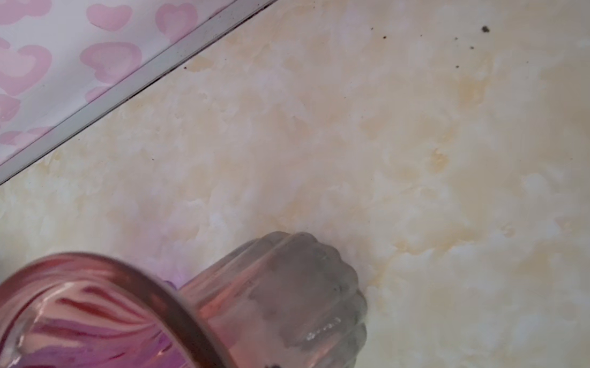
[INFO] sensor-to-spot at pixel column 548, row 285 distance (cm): 25
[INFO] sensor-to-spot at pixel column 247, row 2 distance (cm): 32
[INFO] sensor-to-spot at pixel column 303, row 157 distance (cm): 29
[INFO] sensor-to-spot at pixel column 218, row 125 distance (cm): 31
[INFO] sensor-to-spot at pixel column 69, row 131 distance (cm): 36
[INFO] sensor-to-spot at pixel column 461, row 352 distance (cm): 26
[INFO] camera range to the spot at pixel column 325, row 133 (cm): 29
